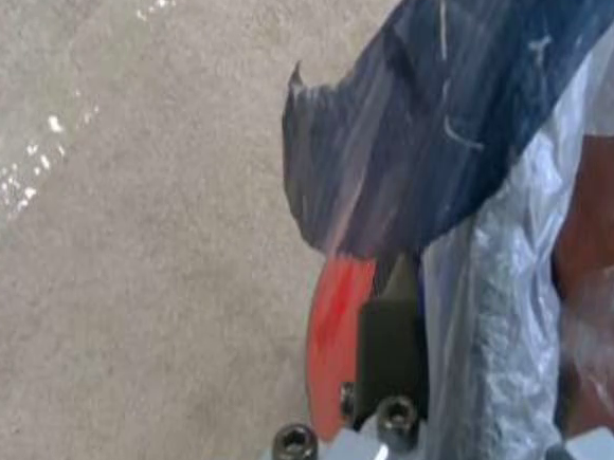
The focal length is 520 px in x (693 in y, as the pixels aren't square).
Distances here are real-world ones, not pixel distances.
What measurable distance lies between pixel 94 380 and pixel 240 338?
10.0 cm

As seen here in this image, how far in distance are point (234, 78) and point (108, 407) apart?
0.22 metres

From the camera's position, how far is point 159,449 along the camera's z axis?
368 mm

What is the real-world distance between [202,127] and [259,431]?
0.611ft

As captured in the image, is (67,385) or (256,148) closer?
(67,385)

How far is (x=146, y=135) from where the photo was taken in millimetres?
422

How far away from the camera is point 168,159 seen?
1.383ft

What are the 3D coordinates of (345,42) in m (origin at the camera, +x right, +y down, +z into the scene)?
(0.037, -0.128, 0.485)

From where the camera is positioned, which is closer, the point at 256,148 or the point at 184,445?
the point at 184,445

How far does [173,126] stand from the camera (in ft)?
1.41

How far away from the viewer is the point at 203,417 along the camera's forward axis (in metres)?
0.38

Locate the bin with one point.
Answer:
[611,224]

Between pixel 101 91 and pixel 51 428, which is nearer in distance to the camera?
pixel 51 428

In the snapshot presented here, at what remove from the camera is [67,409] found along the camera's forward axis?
1.192 ft

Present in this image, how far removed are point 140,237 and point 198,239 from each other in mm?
41

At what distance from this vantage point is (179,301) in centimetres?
39.7

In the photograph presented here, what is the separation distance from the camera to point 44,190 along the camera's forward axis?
39.6 cm

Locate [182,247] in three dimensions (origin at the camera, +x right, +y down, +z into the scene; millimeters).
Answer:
(-92, 11, 407)
